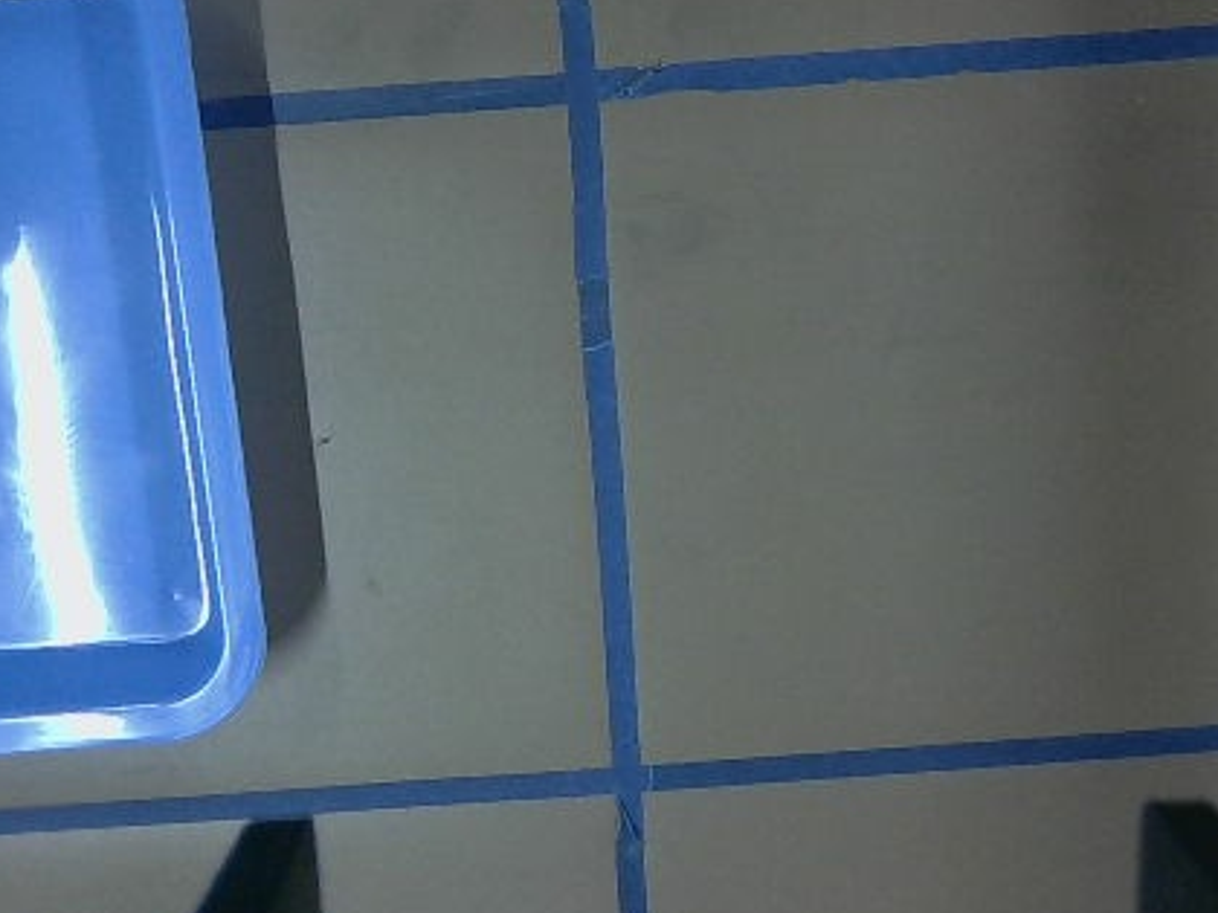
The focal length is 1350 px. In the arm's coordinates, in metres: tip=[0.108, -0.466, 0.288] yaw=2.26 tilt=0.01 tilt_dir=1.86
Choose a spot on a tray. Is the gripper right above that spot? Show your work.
Tray: pixel (218, 392)
Going straight down, the gripper lands at: (647, 424)
Offset right in the image ≈ -0.133 m
Offset up in the image ≈ 0.019 m
Image right, in the arm's axes = (cos(yaw), sin(yaw)) = (cos(2.26), sin(2.26)) = (-0.636, 0.772)
Image up, in the arm's axes = (-sin(yaw), cos(yaw)) = (-0.772, -0.636)
Move = offset right × image right + offset up × image up = -0.133 × (-0.636, 0.772) + 0.019 × (-0.772, -0.636) = (0.070, -0.115) m
Target = tip + move = (0.108, -0.466) + (0.070, -0.115) = (0.178, -0.581) m
Distance to move = √(0.070² + (-0.115)²) = 0.135 m
Lined up (within 0.02 m)? 0.135 ≥ 0.02, so no
